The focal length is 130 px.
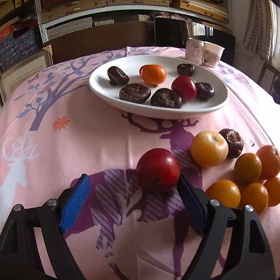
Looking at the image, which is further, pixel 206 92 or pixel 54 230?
pixel 206 92

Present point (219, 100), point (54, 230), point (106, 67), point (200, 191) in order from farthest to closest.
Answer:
point (106, 67)
point (219, 100)
point (200, 191)
point (54, 230)

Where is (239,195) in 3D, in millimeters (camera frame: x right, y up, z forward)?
(88, -48, 84)

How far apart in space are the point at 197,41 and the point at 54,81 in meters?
0.447

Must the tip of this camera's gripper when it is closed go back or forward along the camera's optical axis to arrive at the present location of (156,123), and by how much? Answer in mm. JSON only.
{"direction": "forward", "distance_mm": 46}

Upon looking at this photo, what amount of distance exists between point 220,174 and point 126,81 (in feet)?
0.688

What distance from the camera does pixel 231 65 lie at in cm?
104.3

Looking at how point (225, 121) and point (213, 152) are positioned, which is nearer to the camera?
point (213, 152)

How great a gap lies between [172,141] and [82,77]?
0.278m

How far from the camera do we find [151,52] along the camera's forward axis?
42.1 centimetres

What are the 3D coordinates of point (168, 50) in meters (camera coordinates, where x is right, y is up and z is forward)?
(0.125, 0.375, 0.454)

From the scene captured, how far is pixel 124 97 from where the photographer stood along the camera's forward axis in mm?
173

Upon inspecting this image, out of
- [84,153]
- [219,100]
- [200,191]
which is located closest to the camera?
[200,191]

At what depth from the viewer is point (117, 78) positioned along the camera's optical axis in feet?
0.688

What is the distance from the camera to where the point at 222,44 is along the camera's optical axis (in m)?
0.890

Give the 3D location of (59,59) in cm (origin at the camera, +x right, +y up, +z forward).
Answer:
(-65.2, 66.8, 78.8)

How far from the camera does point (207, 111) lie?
0.139 metres

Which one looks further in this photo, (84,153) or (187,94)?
(187,94)

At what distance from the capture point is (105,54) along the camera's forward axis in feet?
1.332

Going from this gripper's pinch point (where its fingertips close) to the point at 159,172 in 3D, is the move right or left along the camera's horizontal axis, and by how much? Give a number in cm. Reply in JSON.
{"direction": "right", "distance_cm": 2.2}

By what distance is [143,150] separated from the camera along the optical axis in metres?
0.149

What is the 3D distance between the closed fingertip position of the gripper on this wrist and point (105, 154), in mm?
41

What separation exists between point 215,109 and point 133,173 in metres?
0.125

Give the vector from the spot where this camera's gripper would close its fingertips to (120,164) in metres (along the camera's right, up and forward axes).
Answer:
(-0.013, 0.011, 0.008)

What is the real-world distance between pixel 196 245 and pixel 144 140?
0.127 meters

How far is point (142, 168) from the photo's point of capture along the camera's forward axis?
0.102 m

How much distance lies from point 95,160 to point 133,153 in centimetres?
4.3
